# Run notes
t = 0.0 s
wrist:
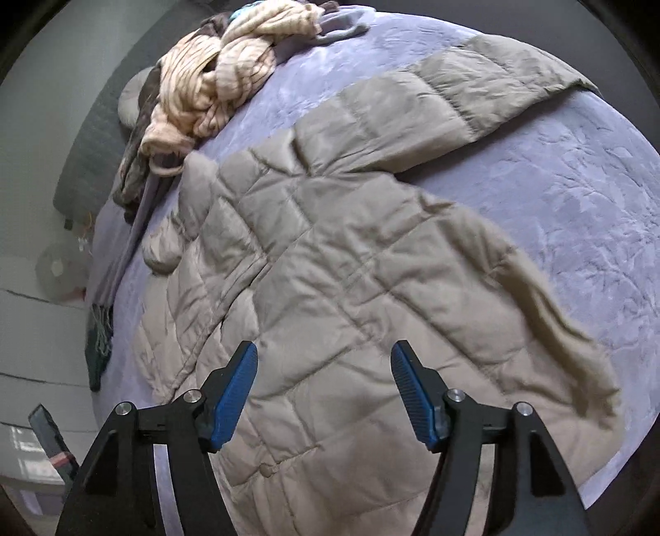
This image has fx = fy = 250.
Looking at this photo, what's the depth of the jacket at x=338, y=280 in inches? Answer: 8.5
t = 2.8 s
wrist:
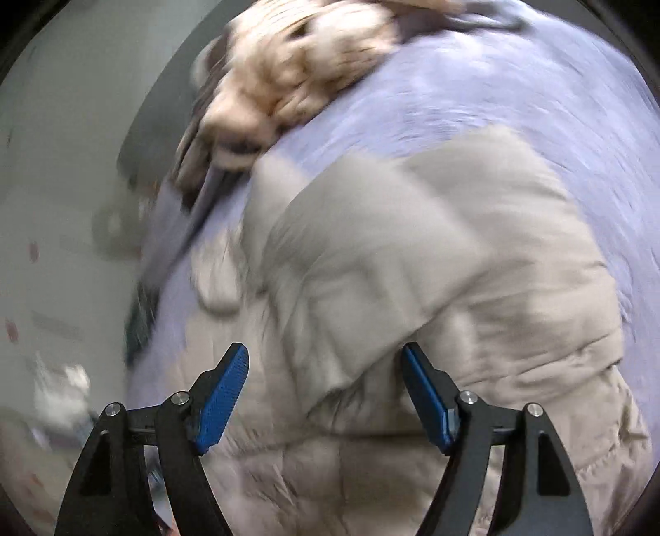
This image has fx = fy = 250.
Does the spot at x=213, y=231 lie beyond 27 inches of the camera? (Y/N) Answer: N
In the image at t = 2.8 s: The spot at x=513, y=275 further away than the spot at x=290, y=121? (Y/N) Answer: N
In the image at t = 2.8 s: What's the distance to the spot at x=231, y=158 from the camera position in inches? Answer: 15.7
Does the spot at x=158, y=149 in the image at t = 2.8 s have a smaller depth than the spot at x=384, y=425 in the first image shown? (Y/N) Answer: N
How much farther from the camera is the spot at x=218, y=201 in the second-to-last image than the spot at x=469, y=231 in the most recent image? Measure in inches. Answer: 8.3
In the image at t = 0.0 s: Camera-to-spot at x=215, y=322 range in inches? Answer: 11.7
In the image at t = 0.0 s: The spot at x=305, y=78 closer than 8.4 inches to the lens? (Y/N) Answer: N
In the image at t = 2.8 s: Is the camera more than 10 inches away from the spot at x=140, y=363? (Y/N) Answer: Y
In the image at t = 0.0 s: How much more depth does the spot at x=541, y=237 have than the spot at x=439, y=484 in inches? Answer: 4.3
